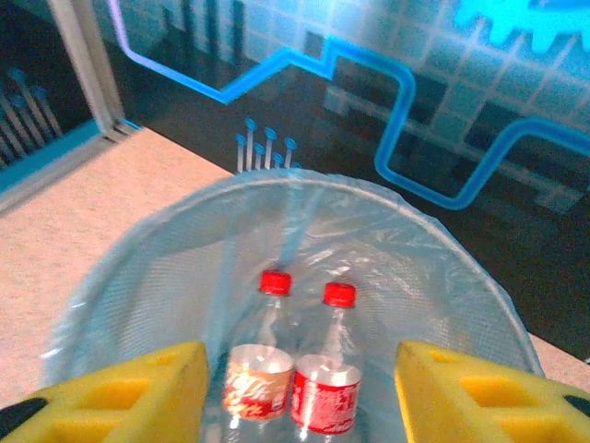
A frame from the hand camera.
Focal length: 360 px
From the camera's viewpoint, the farther of pixel (529, 278) and pixel (444, 372) is pixel (529, 278).
Seen from the camera, pixel (429, 20) lies further off than pixel (419, 255) by about 8.1 centimetres.
From the look of it, pixel (185, 429) is 7.4 centimetres from the camera.
Pixel (306, 274) appears at a camera distance of 34.7 centimetres.
From the lens, pixel (191, 231) is about 25.7 centimetres away.
